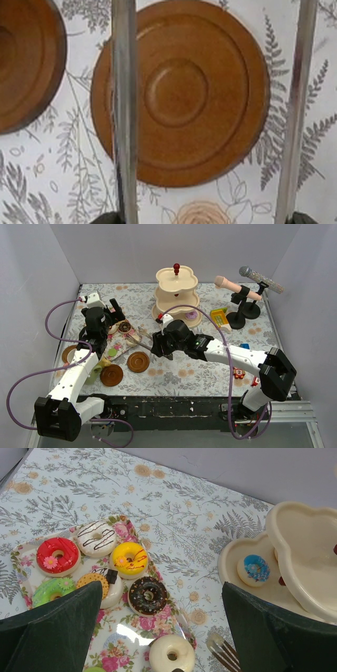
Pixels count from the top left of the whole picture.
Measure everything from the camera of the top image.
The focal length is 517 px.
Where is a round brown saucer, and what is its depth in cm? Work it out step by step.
Position in the image: (180, 91)
Endpoints: (203, 3), (203, 182)
Apparent span = 182 − 3 = 179 px
Real span ≈ 10.1 cm
Distance = focal length × real span ÷ apparent span = 517 × 10.1 ÷ 179 = 29.2 cm
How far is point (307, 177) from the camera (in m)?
0.28
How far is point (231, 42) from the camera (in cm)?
28.5
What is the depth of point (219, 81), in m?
0.29
